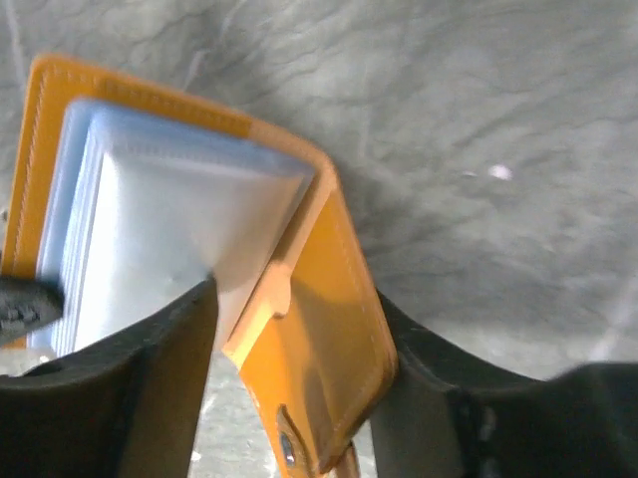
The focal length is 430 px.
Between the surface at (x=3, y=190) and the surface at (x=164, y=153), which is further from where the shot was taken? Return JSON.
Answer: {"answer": "surface at (x=3, y=190)"}
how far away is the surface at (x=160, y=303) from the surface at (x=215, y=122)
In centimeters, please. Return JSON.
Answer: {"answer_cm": 6.0}
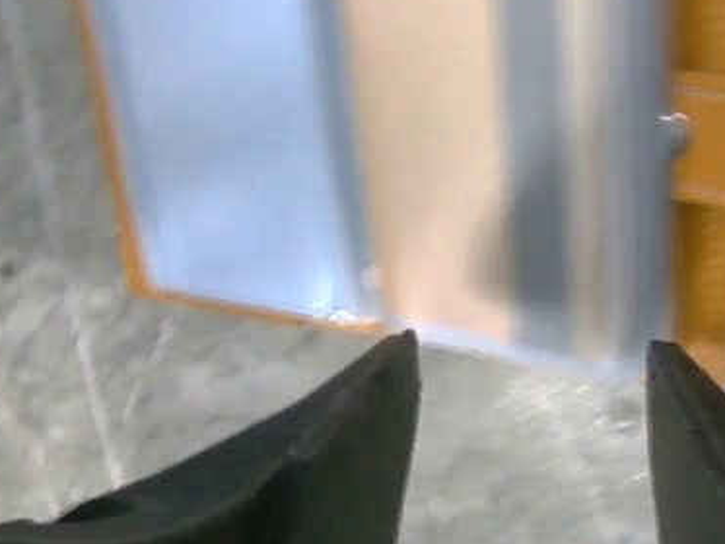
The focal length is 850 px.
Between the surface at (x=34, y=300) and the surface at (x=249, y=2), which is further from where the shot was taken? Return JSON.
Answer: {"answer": "surface at (x=34, y=300)"}
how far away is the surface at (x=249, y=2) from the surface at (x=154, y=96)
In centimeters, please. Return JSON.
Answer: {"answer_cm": 3.9}
